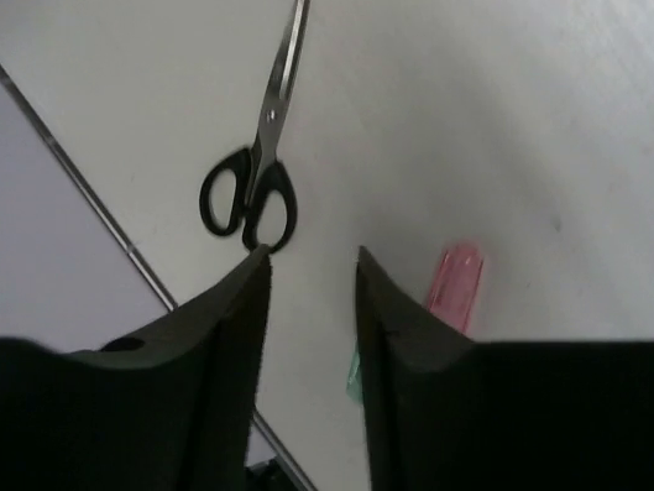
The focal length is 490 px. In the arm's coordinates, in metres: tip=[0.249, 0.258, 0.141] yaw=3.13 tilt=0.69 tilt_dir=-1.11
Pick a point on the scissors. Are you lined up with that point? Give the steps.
Scissors: pixel (260, 175)
Going straight down, the gripper lands at: (402, 171)
Error right in the picture ≈ -0.084 m
Error up in the picture ≈ -0.008 m
Picture right, in the arm's axes = (cos(yaw), sin(yaw)) = (cos(3.13), sin(3.13)) = (-1.000, 0.012)
Picture up, in the arm's axes = (-sin(yaw), cos(yaw)) = (-0.012, -1.000)
Move = error right × picture right + error up × picture up = -0.084 × (-1.000, 0.012) + (-0.008) × (-0.012, -1.000) = (0.084, 0.007) m
New position = tip + move = (0.249, 0.258) + (0.084, 0.007) = (0.333, 0.265) m
Length of the move = √(0.084² + 0.007²) = 0.084 m
Lined up (within 0.02 m)? 0.084 ≥ 0.02, so no
